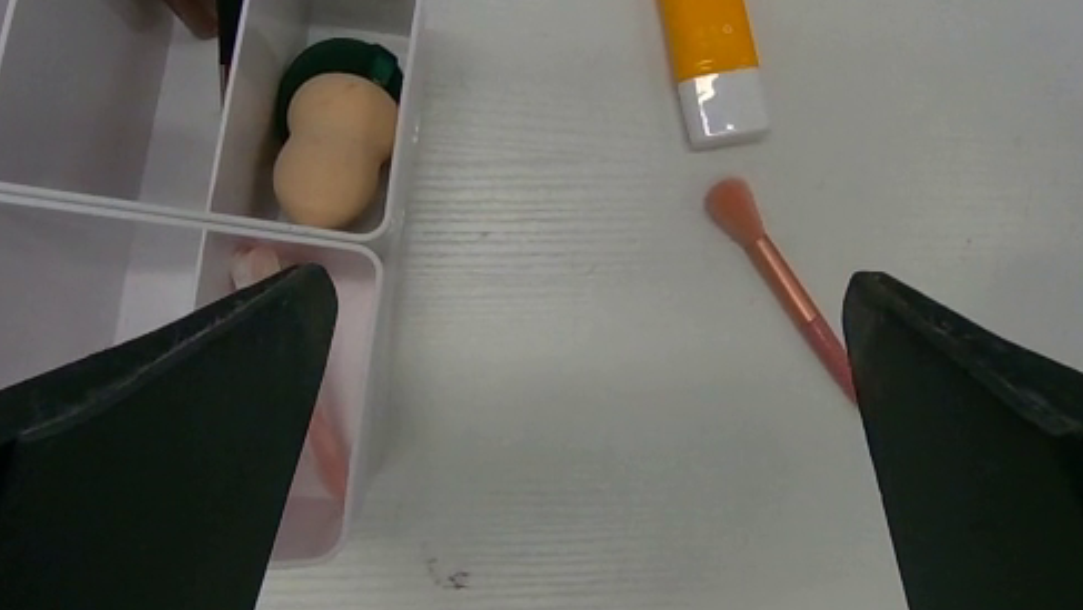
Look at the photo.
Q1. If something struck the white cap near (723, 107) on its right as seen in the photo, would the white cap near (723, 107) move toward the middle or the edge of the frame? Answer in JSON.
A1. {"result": "the middle"}

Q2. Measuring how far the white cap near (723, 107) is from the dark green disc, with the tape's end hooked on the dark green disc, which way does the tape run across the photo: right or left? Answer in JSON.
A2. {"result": "right"}

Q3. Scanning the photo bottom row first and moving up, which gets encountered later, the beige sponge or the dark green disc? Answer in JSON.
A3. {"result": "the dark green disc"}

